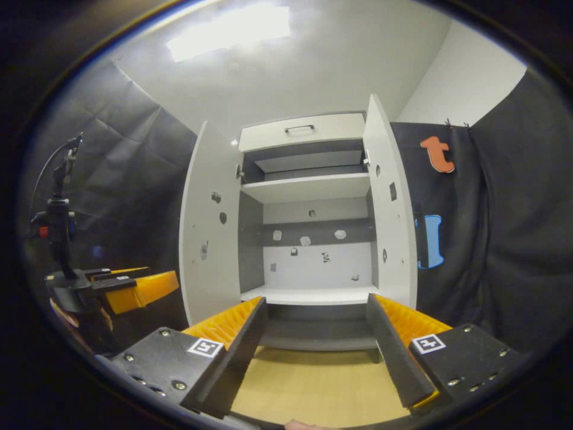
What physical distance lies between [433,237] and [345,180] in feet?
1.961

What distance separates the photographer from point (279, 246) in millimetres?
903

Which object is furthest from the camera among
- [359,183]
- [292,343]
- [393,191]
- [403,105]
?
[403,105]

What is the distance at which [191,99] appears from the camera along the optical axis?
1526mm

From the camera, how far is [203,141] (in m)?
0.453

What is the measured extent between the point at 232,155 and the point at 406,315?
0.670 meters

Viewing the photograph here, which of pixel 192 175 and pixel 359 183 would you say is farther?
pixel 359 183

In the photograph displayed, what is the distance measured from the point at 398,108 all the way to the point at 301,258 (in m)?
2.323

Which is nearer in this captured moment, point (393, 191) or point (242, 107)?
point (393, 191)

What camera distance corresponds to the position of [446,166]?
751 mm

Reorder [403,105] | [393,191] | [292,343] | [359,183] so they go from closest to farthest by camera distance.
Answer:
1. [393,191]
2. [292,343]
3. [359,183]
4. [403,105]

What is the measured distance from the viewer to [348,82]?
56.60 inches

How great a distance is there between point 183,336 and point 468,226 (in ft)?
3.761

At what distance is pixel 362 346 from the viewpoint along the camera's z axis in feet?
1.380

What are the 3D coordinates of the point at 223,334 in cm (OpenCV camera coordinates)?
(-4.2, 8.1, 9.1)

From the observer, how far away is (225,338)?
0.087m

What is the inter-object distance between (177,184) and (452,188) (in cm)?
149.9

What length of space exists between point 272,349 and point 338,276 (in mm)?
484

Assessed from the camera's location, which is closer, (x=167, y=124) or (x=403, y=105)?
(x=167, y=124)

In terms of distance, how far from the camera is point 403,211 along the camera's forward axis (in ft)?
0.984

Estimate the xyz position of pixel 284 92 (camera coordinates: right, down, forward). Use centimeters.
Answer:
(-7.9, -143.5, 160.0)

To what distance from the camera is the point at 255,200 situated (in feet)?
2.810

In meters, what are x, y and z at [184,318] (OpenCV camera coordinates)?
(-0.685, 0.724, 0.927)
